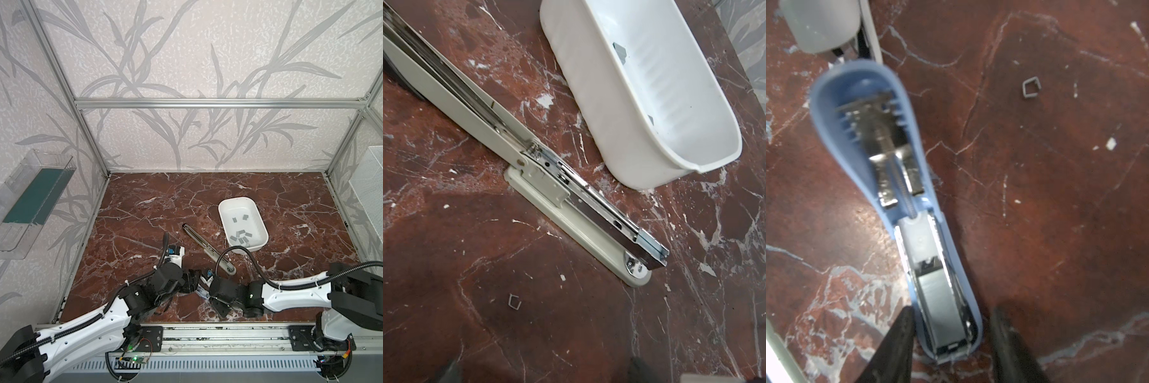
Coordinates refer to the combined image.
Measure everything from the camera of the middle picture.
1. I need to line up with the white tray located at column 634, row 98. How far sideways? (Unit: inches) Reply in plain English.
The lateral shift required before the jaws line up with the white tray located at column 634, row 98 is 2.8 inches to the right.
2. Vertical offset of the white tray located at column 634, row 98 w.r.t. gripper axis, end-effector frame. (Unit: inches) Reply in plain English.
The TCP, moving up or down in the tool frame to center on the white tray located at column 634, row 98, needs to go 3.2 inches up.
3. Operator question: how far should I jog the arm left/right and up/down to center on the long grey stapler located at column 535, row 157? (Unit: inches) Reply in plain English.
Aligning the claw with the long grey stapler located at column 535, row 157 in the tool frame takes 0.1 inches to the left and 1.8 inches up.
4. What is the forward (approach-axis) distance from the jaw tips to the white tray located at column 634, row 98? (Unit: inches) Reply in plain English.
The forward offset of the white tray located at column 634, row 98 from the gripper's fingertips along the approach axis is 6.1 inches.
5. How far is the long grey stapler located at column 535, row 157 in front of your fingers, counting only the direction they point? (Unit: inches) Reply in plain English.
The axial distance from the jaws to the long grey stapler located at column 535, row 157 is 5.0 inches.
